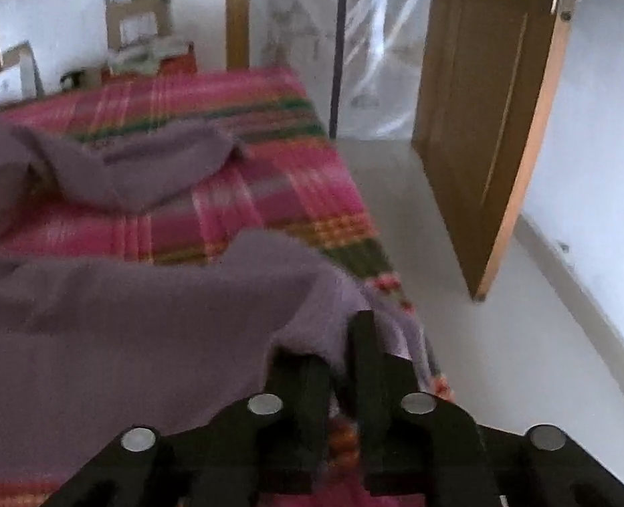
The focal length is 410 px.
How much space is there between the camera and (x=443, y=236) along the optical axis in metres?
1.40

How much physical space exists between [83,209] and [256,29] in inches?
59.55

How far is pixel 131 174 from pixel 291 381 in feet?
0.91

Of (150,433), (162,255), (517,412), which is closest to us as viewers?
(150,433)

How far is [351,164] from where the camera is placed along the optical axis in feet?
5.78

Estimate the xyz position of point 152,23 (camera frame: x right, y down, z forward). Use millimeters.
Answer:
(-527, -713, 1095)

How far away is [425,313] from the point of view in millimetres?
1149

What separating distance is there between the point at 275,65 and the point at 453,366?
1.38 m

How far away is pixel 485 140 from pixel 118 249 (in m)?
1.07

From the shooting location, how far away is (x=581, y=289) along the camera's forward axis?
3.516 ft

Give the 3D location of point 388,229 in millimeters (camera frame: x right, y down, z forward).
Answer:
(269, -84, 1433)

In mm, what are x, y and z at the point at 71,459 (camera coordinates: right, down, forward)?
(-113, 98, 151)

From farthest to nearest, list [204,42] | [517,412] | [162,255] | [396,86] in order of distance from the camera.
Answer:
1. [396,86]
2. [204,42]
3. [517,412]
4. [162,255]

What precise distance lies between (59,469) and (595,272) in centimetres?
130.5

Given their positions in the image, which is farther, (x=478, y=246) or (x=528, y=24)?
(x=478, y=246)

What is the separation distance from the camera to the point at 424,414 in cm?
7.5

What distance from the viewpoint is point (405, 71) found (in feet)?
5.73

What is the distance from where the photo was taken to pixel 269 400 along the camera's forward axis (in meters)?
0.08

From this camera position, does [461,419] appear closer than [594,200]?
Yes

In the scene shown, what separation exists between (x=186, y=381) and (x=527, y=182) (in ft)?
3.14

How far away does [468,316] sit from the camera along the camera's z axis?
1131 mm

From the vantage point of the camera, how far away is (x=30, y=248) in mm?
263

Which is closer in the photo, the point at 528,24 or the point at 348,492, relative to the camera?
the point at 348,492
